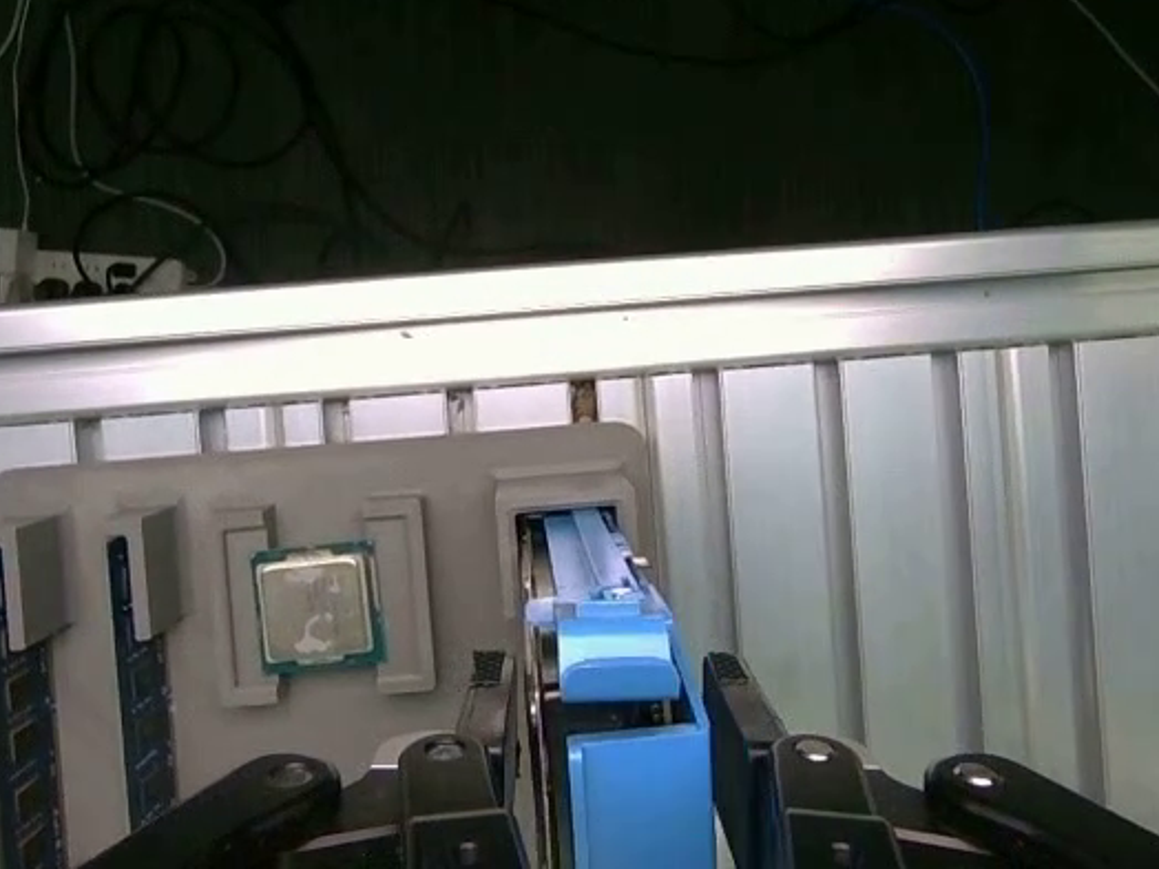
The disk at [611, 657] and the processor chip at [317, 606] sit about 6 in from each other.
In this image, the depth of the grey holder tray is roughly 11 in.
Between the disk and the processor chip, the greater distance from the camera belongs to the processor chip.
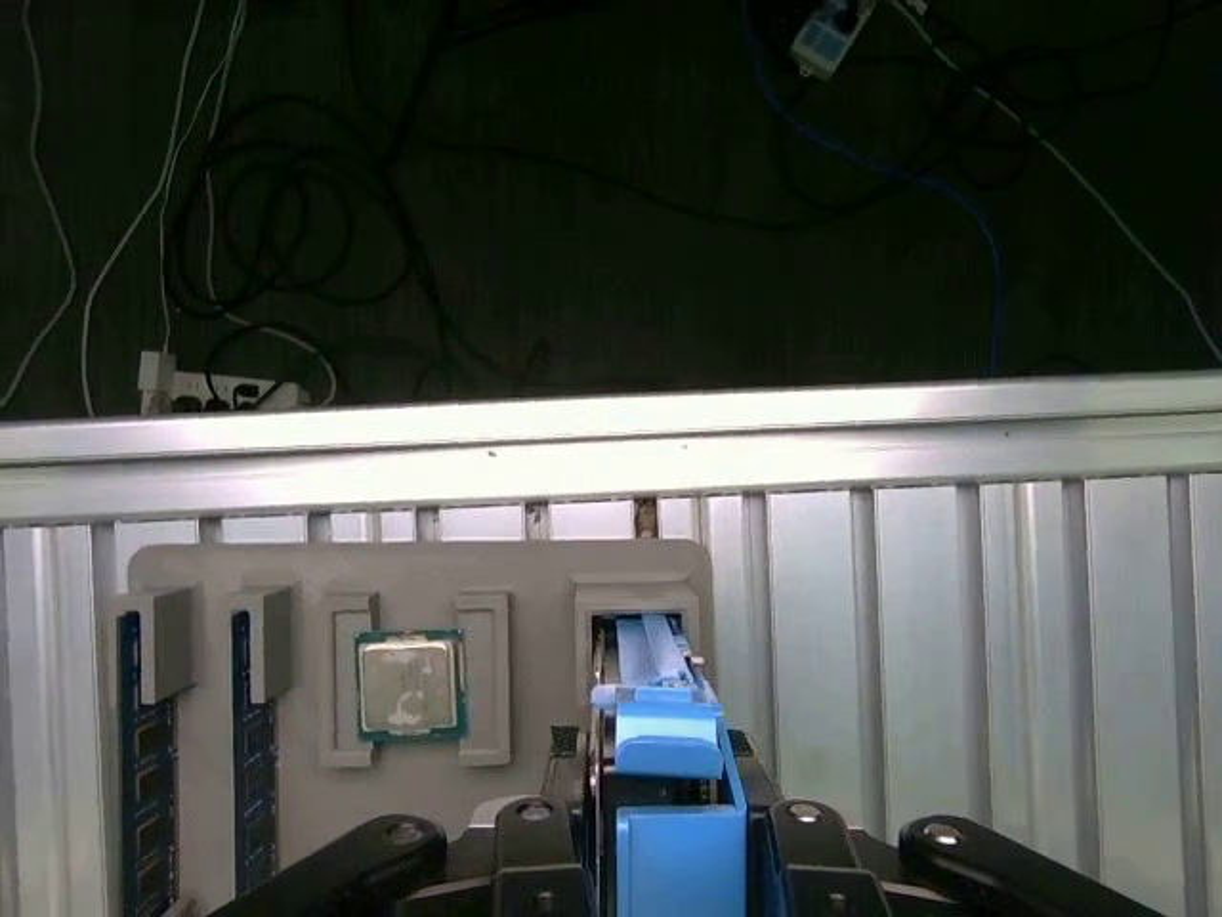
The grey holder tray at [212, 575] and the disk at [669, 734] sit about 8 in from each other.
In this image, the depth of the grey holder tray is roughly 10 in.
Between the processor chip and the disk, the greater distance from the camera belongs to the processor chip.
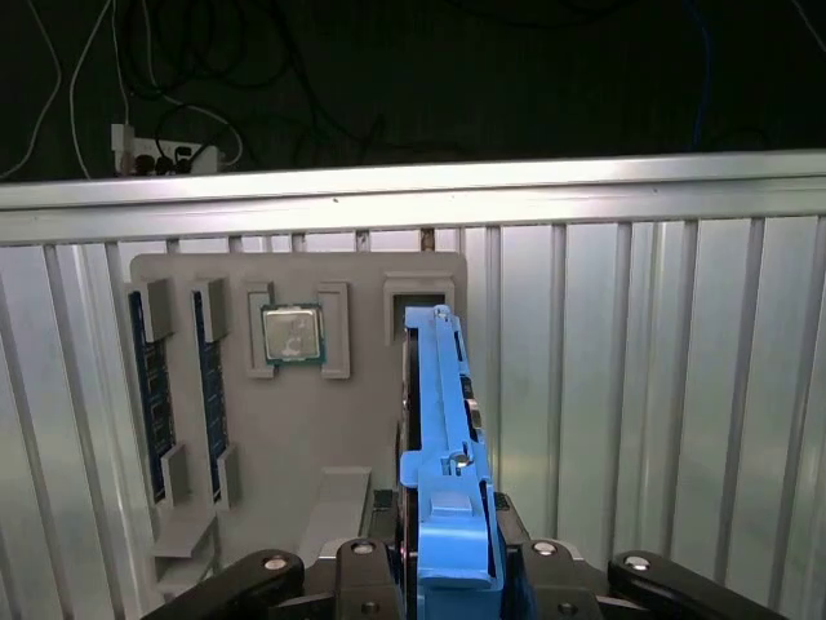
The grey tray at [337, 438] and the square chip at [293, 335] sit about 3 in from each other.
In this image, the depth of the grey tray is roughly 13 in.
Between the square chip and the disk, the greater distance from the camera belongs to the square chip.
